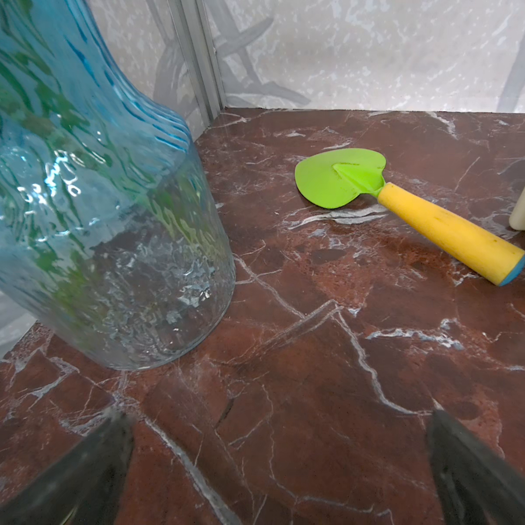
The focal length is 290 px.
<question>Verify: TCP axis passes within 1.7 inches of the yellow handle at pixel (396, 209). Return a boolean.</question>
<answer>False</answer>
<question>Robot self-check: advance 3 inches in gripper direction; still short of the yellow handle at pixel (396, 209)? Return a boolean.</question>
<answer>True</answer>
